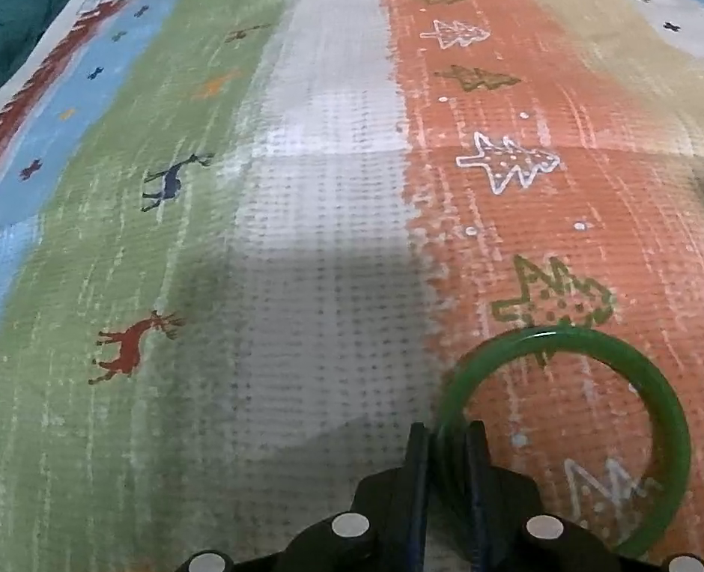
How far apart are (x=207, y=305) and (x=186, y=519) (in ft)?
0.224

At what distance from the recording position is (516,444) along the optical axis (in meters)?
0.110

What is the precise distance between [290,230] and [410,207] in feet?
0.143

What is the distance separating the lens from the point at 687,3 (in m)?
0.295

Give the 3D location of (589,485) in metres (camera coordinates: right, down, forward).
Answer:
(0.060, 0.052, 0.100)

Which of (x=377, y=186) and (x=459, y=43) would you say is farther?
(x=459, y=43)

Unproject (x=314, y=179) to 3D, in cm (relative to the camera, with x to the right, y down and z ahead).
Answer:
(-1.6, -4.1, 17.7)

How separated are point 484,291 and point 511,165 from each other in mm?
64

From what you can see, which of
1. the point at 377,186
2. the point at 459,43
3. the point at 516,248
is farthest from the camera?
the point at 459,43

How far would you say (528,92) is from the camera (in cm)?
20.1

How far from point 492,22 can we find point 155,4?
33.4cm

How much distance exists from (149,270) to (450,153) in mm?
125

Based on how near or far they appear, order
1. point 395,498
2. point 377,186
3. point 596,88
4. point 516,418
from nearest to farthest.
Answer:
1. point 395,498
2. point 516,418
3. point 377,186
4. point 596,88

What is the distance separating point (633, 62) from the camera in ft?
0.726

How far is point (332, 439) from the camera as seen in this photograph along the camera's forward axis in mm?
118

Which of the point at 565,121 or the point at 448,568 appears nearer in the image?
the point at 448,568

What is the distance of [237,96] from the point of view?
22.4 cm

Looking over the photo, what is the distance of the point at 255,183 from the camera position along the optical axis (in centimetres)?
18.0

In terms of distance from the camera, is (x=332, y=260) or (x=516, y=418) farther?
(x=332, y=260)

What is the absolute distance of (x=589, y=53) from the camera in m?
0.227

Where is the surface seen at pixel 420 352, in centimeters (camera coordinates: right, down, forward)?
(1.9, 1.9, 13.0)

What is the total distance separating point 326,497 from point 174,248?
10.7 cm

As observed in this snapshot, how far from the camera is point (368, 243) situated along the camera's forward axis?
0.507ft
